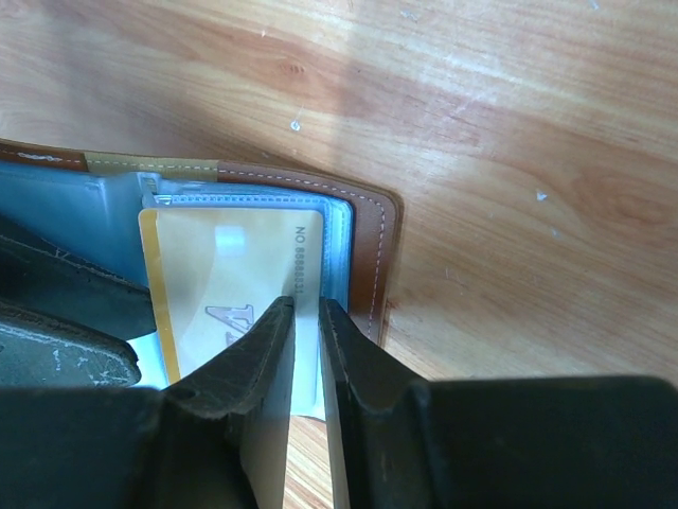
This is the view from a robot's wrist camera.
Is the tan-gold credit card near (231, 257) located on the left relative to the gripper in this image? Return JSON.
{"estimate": true}

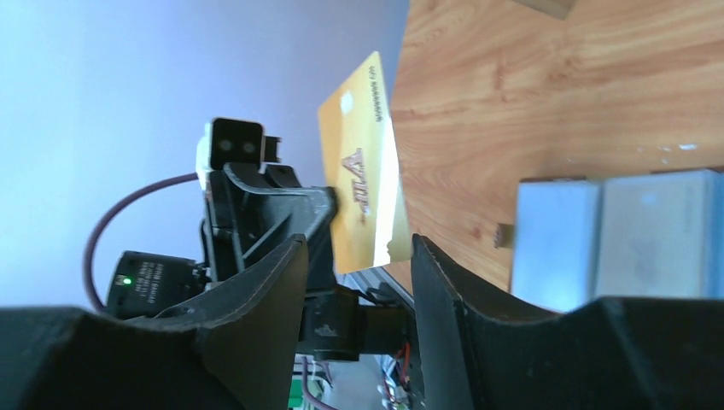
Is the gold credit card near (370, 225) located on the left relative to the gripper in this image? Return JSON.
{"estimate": false}

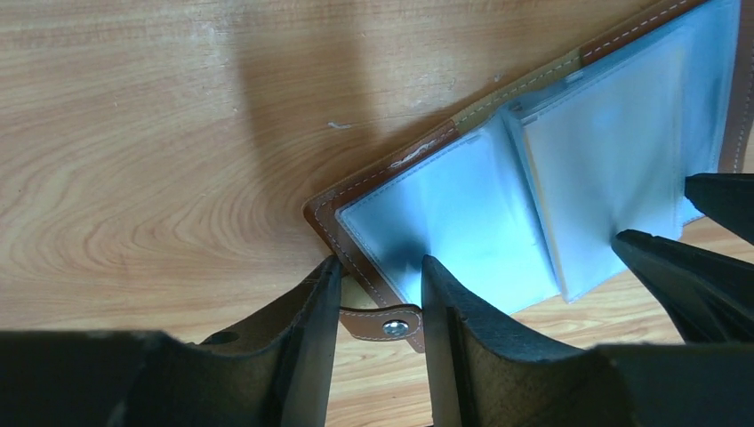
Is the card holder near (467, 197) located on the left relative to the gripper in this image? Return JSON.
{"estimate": false}

